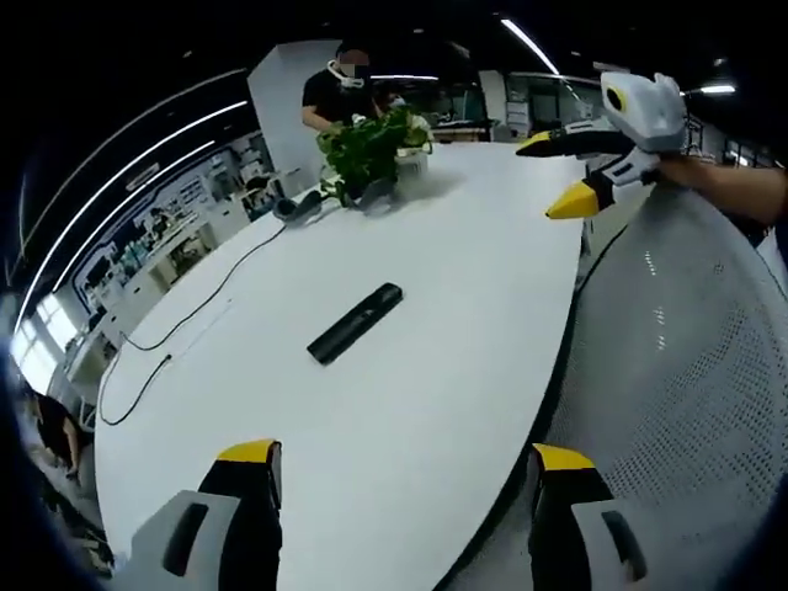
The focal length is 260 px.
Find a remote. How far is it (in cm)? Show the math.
Location: (355, 323)
Edges: (314, 359), (398, 286)
Size in pixels = √((398 - 314)² + (359 - 286)²) = 111 px
Physical size ≈ 14.9 cm
Distance = focal length × physical size / size in pixels = 260 × 14.9 / 111 = 34.9 cm
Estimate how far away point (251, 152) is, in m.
3.804
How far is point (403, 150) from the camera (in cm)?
54.7
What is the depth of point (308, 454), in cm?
22.3
